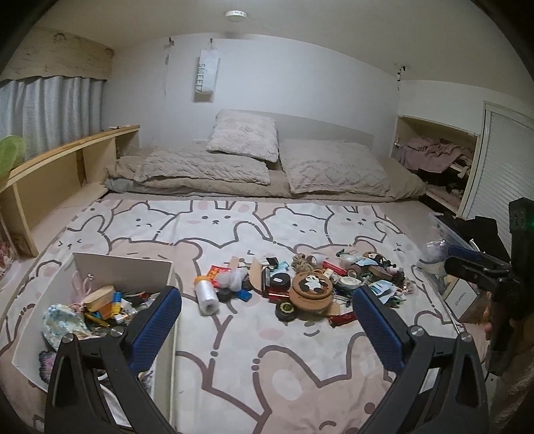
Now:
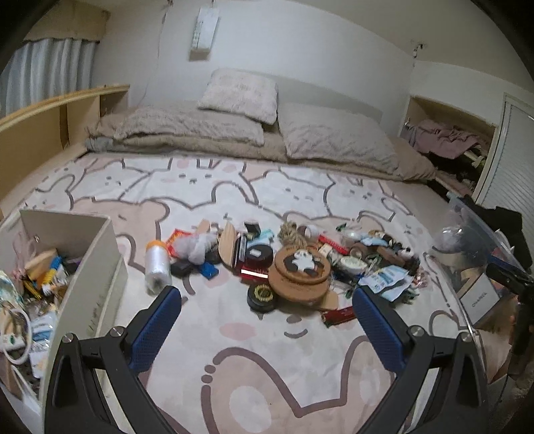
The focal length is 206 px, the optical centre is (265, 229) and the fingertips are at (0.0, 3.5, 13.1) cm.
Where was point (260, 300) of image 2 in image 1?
[285, 312]
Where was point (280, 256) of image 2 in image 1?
[296, 281]
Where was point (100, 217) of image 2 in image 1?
[163, 262]
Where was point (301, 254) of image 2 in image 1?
[311, 278]
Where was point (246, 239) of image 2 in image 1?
[269, 270]
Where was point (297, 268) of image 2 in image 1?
[309, 288]
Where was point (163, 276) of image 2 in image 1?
[214, 302]
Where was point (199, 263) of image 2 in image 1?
[237, 290]
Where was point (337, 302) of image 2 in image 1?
[339, 310]
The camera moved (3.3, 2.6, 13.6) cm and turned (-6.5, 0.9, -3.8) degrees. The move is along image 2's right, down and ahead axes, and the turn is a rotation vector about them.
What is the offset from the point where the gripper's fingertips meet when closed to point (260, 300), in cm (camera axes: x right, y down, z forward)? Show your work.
Same point in image 1: (285, 312)
Lens distortion: too large to triangulate
Estimated depth ≈ 29.2 cm
Right of the camera ≈ -0.7 cm
Down from the camera ≈ 10.5 cm
Offset = (right, down, depth) − fingertips = (-0.7, 10.5, 29.2) − (0.0, 3.5, 13.1) = (-0.7, 7.0, 16.1) cm
Between the fingers? no
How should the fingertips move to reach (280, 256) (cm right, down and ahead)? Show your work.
Same point in image 1: (296, 281)
Lens distortion: small
Corrected for the turn = (296, 281) rotated by (6.5, -0.9, 3.8) degrees = (289, 258)
Disparity in x = 289 − 280 = 9 px, too small to triangulate
Estimated depth ≈ 34.4 cm
Right of the camera ≈ 2.6 cm
Down from the camera ≈ 4.7 cm
Offset = (right, down, depth) − fingertips = (2.6, 4.7, 34.4) − (0.0, 3.5, 13.1) = (2.6, 1.2, 21.3) cm
Between the fingers? no
